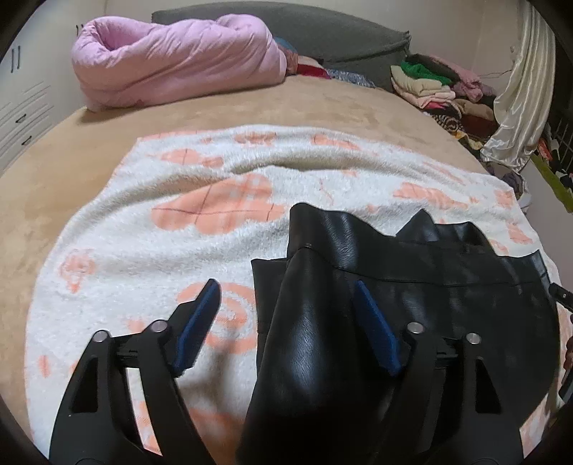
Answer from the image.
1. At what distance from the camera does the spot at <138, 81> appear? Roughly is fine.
I'd estimate 46 centimetres.
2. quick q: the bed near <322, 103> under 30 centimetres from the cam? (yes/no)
No.
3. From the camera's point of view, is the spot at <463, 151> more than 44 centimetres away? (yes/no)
Yes.
